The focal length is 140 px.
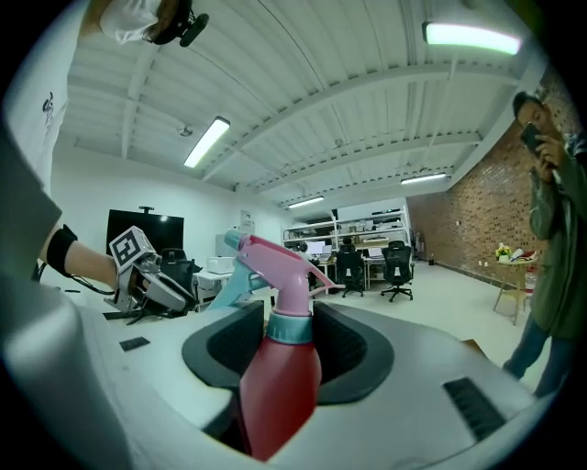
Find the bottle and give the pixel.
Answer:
(275, 376)

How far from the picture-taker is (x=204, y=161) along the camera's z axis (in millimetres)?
2329

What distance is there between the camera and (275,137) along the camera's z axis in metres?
1.981

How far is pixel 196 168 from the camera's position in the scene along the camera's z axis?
98.09 inches

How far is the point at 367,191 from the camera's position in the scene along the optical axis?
3661mm

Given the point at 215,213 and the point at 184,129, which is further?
the point at 215,213

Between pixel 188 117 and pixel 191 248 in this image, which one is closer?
pixel 188 117

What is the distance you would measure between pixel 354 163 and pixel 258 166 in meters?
2.003

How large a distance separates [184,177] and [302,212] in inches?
142.03

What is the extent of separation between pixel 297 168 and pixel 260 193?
1.254 meters

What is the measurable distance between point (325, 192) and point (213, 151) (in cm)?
313.2

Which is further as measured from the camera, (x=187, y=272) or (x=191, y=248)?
(x=191, y=248)

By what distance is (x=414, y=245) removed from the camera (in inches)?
168.59

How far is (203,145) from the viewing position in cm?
147.8

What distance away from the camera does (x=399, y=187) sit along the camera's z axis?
316.3cm

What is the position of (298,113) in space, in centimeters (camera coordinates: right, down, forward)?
(11.7, -143.9, 139.7)

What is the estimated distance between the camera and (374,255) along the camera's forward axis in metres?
2.943

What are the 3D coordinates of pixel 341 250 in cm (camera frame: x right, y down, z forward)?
(110.6, 39.0, 280.9)
